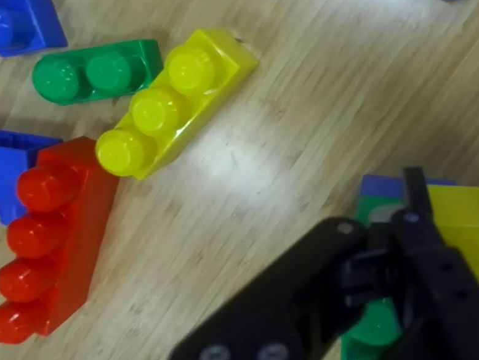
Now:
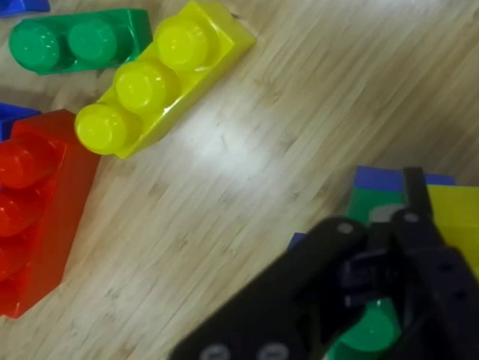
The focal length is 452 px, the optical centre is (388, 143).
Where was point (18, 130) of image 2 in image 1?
[43, 158]
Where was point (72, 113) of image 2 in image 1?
[92, 140]
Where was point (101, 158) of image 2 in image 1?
[120, 179]
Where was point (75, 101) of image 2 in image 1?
[94, 128]
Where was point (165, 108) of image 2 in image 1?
[178, 130]
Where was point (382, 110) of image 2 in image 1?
[381, 121]
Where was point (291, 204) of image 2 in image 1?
[300, 215]
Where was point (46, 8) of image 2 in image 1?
[64, 44]
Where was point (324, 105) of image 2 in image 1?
[326, 119]
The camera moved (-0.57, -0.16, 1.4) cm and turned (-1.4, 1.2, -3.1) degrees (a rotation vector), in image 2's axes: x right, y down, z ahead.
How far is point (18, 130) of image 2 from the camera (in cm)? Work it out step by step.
In image 1: (43, 158)
Lens distortion: small
With the camera's turn undone = (43, 158) rotated by (1.4, -1.2, 3.1) degrees = (28, 128)
Disparity in x = 28 - 18 = 10 px
Pixels from centre = 28 - 388 = -360 px
Depth = (focal length * move right - pixels from centre * move ahead) / disparity = (452 * (-0.57) - (-360) * 1.4) / 10 = (-257.64 - (-504)) / 10 = 246.36 / 10 = 24.6 cm
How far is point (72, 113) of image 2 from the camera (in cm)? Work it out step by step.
In image 1: (92, 140)
Lens distortion: small
With the camera's turn undone = (92, 140) rotated by (1.4, -1.2, 3.1) degrees = (79, 112)
Disparity in x = 79 - 72 = 7 px, too small to triangulate
Depth by eye: about 28.2 cm
